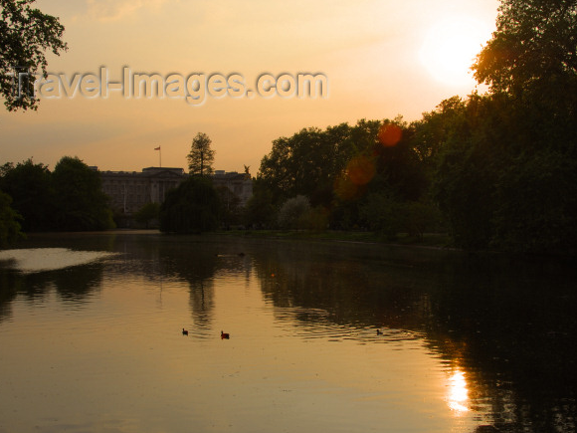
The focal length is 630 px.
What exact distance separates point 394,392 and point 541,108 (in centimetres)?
3509

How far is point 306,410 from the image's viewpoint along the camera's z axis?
7.59m

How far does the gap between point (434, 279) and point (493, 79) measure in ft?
64.8

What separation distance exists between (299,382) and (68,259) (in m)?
32.5

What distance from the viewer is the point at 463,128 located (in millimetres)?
49305

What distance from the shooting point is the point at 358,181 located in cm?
7775

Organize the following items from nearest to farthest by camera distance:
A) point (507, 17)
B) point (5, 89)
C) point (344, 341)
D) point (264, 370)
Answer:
1. point (264, 370)
2. point (344, 341)
3. point (5, 89)
4. point (507, 17)

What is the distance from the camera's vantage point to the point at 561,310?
54.2ft

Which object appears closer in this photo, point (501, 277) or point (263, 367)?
point (263, 367)

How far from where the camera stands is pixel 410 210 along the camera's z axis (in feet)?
205

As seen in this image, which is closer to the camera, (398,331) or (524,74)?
(398,331)

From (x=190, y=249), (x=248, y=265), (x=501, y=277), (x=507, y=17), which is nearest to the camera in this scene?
(x=501, y=277)

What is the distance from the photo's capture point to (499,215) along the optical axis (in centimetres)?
4081

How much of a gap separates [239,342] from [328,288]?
34.9ft

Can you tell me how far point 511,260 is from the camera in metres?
38.6

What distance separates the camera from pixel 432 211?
61.7 metres

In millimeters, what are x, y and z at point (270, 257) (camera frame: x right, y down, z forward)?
(-1232, 2741, 42099)

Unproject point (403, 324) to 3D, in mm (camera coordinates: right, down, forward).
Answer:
(2598, 2451, 14116)

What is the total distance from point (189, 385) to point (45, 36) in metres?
15.7

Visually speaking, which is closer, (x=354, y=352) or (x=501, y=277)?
(x=354, y=352)

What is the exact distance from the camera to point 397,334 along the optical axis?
12846 mm

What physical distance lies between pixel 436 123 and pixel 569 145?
41.6 metres

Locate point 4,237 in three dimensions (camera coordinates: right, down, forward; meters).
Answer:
(-19.98, 1.48, 44.33)
